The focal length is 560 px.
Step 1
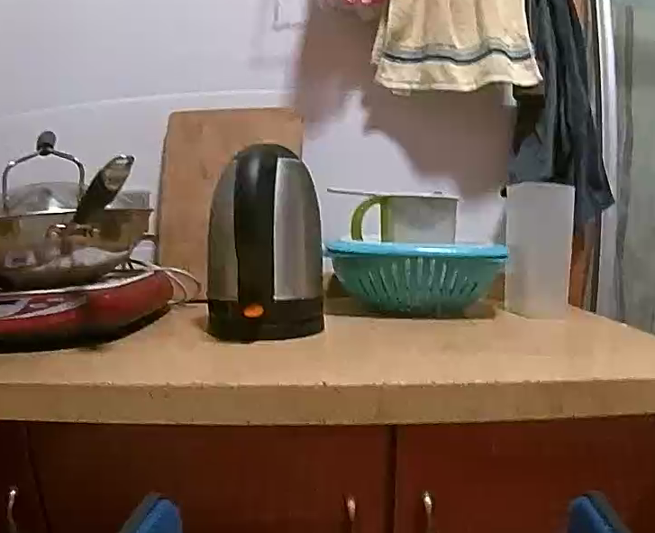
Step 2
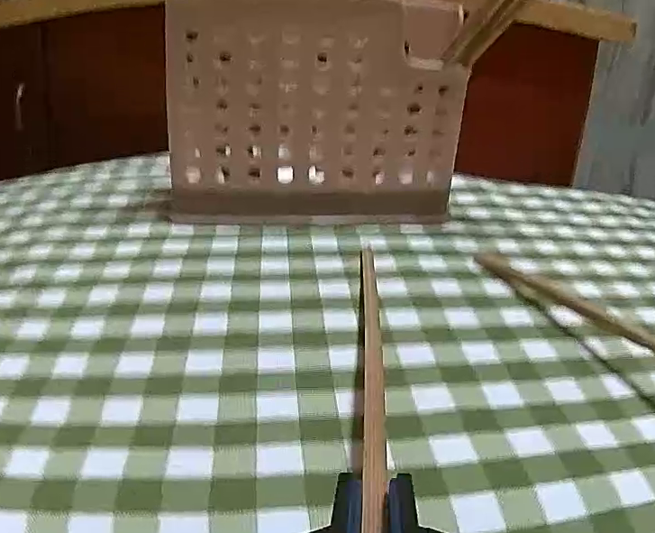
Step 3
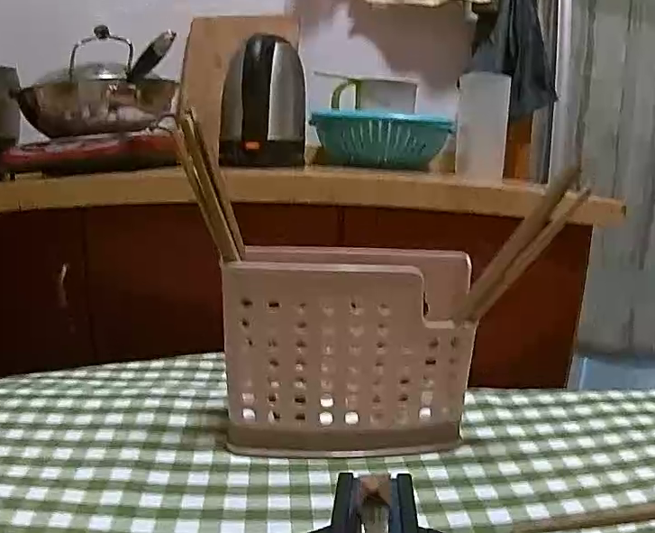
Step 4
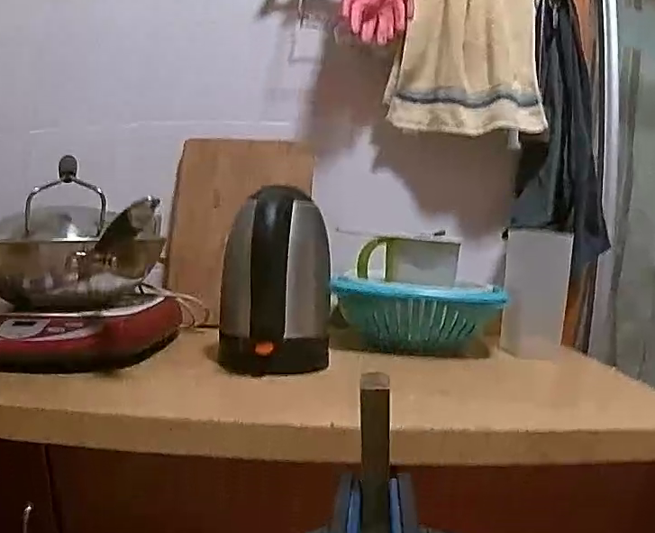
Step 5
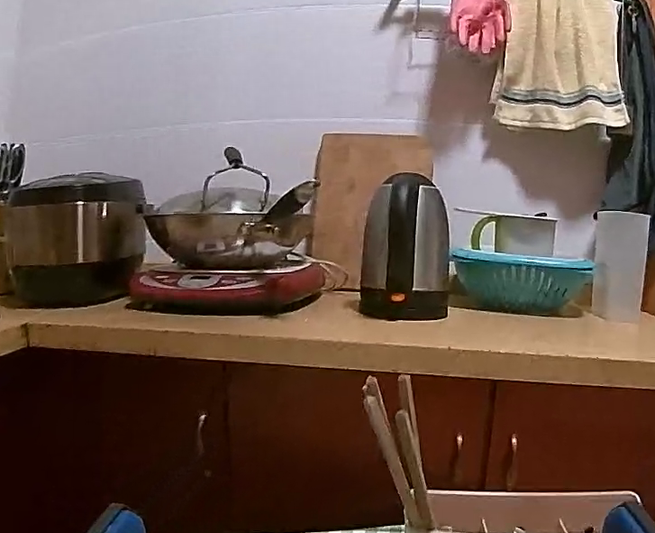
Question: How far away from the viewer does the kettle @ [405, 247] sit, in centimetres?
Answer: approximately 85 centimetres

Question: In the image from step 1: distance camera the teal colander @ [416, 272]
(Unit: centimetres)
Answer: approximately 78 centimetres

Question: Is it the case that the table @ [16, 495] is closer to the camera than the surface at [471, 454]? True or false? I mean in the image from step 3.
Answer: true

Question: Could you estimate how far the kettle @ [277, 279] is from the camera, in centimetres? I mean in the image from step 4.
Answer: approximately 66 centimetres

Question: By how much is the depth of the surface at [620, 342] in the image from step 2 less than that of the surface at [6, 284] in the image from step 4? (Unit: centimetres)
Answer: 44 centimetres

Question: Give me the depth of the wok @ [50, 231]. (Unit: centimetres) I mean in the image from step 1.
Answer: approximately 64 centimetres

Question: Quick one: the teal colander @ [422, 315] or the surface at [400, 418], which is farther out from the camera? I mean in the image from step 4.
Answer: the teal colander @ [422, 315]

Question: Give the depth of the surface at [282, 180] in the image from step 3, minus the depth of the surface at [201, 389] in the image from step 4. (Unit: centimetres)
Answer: 13 centimetres

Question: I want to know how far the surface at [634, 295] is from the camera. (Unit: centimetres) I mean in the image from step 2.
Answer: approximately 29 centimetres

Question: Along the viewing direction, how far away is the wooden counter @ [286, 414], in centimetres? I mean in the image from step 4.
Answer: approximately 53 centimetres

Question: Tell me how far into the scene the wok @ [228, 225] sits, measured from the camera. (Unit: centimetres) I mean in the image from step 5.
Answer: approximately 92 centimetres

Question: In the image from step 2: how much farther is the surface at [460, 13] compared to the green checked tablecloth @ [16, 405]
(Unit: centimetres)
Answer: approximately 16 centimetres

